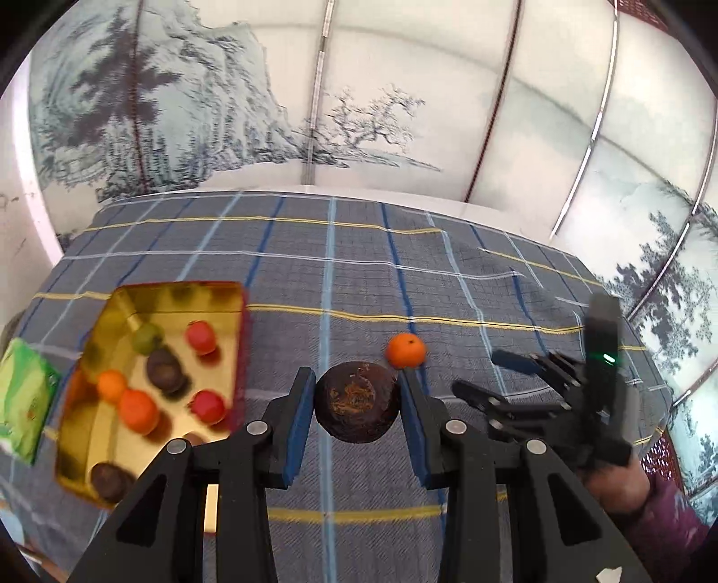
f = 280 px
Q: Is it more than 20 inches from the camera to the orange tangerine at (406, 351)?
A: Nope.
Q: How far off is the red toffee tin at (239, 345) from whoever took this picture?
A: Roughly 8.7 inches.
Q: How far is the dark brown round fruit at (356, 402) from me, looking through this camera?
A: Roughly 3.8 inches.
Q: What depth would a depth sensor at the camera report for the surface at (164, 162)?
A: Roughly 21.4 inches.
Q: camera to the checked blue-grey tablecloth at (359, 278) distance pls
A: Roughly 14.9 inches.
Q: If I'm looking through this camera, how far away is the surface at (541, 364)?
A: Roughly 8.8 inches.
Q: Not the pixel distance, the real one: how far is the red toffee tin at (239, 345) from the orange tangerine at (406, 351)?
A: Roughly 6.2 inches.
